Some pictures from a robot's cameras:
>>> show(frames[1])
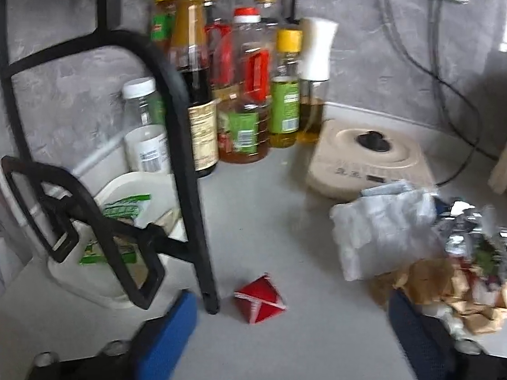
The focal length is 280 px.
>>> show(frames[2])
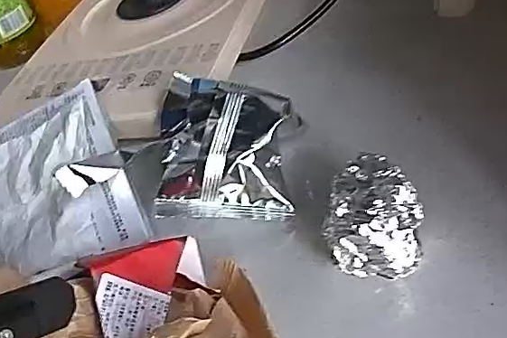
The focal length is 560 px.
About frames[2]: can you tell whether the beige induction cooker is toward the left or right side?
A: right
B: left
B

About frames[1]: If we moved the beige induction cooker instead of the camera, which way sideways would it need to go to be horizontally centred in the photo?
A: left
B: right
A

